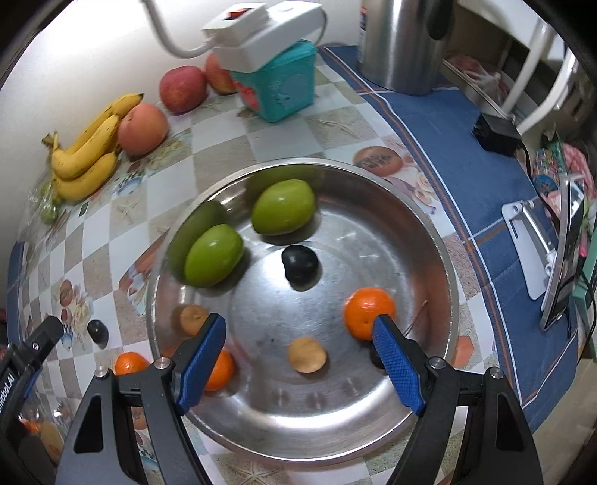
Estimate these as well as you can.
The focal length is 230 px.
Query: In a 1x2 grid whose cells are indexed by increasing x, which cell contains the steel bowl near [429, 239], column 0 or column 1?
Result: Column 1
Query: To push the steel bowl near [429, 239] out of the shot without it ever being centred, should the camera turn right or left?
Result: Left
